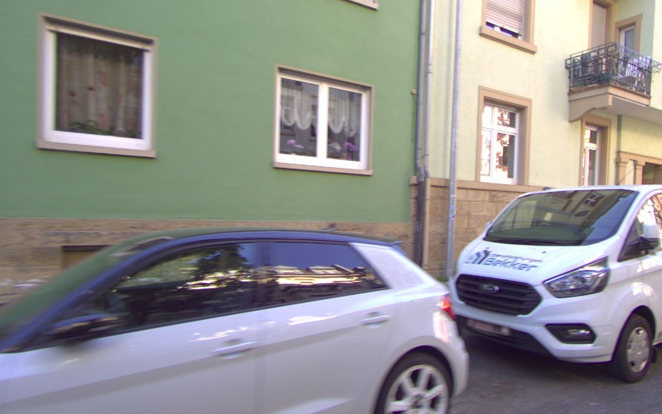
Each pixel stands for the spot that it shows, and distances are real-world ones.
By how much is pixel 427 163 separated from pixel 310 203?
9.27 feet

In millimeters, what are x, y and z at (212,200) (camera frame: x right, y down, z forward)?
(-1824, -90, 6442)

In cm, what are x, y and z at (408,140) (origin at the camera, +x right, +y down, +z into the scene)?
(156, -127, 826)

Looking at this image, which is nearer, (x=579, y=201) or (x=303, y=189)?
(x=579, y=201)

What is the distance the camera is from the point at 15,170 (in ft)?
17.1

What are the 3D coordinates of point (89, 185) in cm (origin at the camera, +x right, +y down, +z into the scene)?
(-324, -28, 563)

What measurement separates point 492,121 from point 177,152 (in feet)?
23.7

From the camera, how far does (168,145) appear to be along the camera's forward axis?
6.08 metres

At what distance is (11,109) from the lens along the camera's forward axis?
5.21 metres

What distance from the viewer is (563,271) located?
153 inches

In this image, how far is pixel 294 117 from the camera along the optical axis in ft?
24.6

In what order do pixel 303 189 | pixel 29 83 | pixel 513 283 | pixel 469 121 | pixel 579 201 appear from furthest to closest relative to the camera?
1. pixel 469 121
2. pixel 303 189
3. pixel 579 201
4. pixel 29 83
5. pixel 513 283

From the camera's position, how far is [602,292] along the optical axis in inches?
148

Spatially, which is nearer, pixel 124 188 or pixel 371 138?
pixel 124 188

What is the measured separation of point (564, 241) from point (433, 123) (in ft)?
16.0

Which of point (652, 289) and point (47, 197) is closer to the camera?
point (652, 289)

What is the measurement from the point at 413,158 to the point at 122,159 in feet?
17.1

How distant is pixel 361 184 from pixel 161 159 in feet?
11.4

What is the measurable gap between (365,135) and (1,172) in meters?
5.50

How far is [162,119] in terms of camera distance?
6070 mm

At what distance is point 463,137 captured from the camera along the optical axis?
29.6 ft

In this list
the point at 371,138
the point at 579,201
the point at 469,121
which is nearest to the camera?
the point at 579,201

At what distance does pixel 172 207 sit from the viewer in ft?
20.2
